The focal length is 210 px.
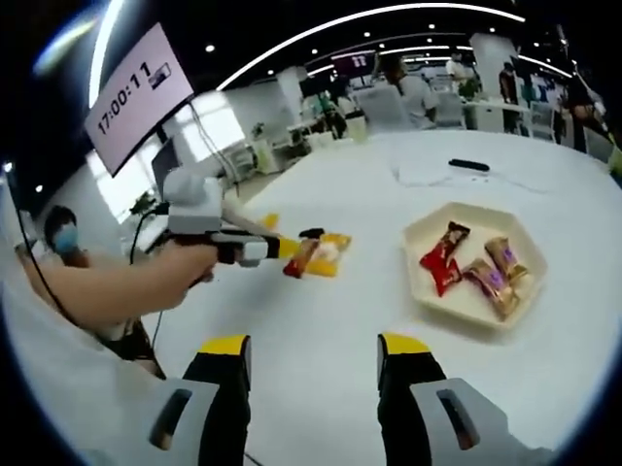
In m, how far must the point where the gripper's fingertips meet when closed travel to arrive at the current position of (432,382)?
0.079

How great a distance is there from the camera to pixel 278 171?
12.022 feet

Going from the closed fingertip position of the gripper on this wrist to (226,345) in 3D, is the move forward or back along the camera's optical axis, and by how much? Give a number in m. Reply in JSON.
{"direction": "back", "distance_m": 0.040}

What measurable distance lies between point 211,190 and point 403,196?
355 mm

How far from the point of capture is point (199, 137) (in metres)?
3.652

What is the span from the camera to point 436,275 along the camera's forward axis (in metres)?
0.207

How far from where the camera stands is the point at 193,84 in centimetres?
37.8

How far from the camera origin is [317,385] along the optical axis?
0.572 ft

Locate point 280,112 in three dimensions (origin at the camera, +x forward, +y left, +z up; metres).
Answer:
(4.533, 0.878, 3.333)

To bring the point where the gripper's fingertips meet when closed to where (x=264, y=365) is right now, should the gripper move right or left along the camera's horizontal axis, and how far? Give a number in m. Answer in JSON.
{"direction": "left", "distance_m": 0.071}

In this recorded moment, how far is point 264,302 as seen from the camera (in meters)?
0.294

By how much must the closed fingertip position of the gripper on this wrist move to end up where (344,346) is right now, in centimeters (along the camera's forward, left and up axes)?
(7.5, -2.2, -6.0)

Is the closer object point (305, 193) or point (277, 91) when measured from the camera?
point (305, 193)

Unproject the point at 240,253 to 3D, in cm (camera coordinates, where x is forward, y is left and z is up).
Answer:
(23.2, 8.7, -1.6)

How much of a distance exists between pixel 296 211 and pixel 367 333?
0.351 metres

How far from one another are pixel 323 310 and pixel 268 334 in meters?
0.079

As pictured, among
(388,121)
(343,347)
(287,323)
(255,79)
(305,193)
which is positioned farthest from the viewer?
(255,79)

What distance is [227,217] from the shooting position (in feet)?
0.805

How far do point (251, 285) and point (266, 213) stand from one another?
0.265m

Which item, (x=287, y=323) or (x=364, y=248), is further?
(x=364, y=248)

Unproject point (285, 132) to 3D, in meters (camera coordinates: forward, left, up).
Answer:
(3.401, 0.536, 1.997)

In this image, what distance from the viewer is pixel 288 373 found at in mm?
195

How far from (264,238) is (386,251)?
175mm

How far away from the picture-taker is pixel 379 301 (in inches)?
9.18

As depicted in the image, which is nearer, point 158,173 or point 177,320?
point 177,320

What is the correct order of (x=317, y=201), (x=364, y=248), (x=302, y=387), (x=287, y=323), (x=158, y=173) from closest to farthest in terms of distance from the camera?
(x=302, y=387) < (x=287, y=323) < (x=364, y=248) < (x=317, y=201) < (x=158, y=173)

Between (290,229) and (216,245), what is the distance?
23.2cm
